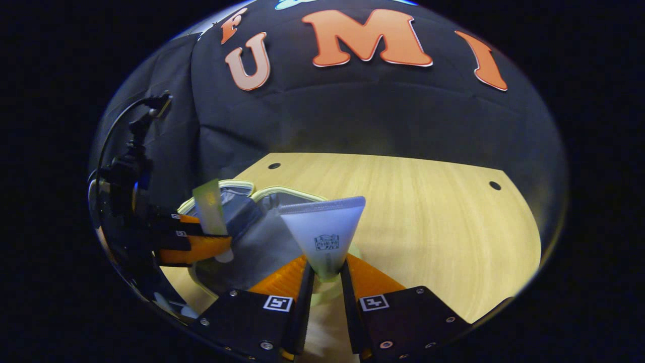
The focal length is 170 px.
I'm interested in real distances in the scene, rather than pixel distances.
> Straight-line distance, the point at (299,75) to the point at (377,288)?
About 60 centimeters.
> What distance separates the pale tube near (325,232) from the camera?
About 8 centimeters.
> Distance between the pale tube near (325,232) and the point at (392,229) please
About 27 centimeters.
> The point at (392,229): less than 70 centimeters from camera?
Yep.
> Estimate depth: the point at (372,186).
About 43 centimeters.
> Checking: how far is the point at (352,166) from my camera right now?
About 54 centimeters.
